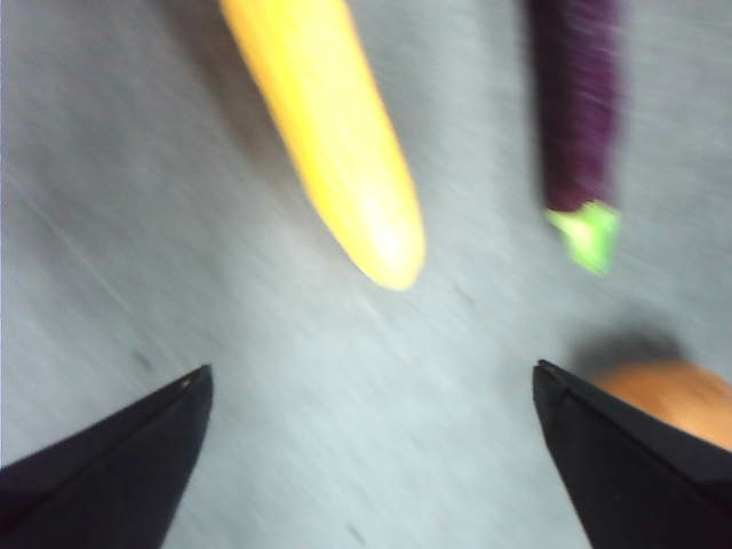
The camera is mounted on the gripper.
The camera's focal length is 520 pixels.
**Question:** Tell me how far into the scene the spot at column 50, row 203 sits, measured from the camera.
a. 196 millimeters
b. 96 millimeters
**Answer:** a

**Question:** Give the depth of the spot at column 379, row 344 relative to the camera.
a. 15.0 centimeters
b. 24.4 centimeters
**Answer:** b

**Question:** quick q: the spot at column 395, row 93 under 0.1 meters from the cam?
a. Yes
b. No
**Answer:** b

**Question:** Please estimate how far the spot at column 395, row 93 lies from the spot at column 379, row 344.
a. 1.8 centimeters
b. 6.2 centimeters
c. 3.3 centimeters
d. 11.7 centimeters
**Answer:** d

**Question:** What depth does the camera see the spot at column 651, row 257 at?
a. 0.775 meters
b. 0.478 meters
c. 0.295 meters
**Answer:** c

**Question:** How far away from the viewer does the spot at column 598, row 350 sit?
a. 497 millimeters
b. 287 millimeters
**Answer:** b

